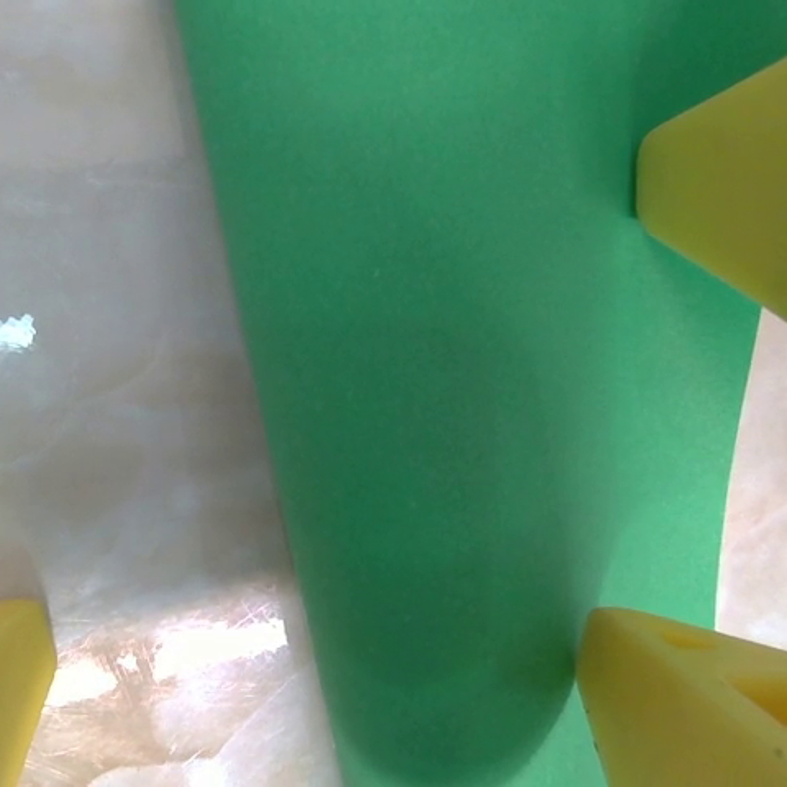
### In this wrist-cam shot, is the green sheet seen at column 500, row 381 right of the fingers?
yes

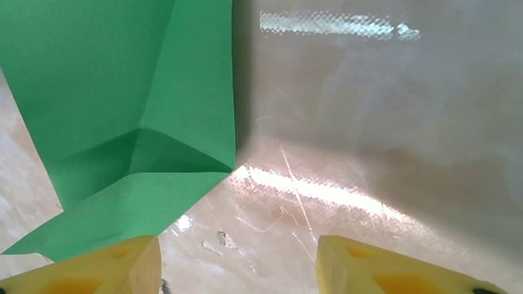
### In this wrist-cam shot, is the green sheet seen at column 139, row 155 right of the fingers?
no

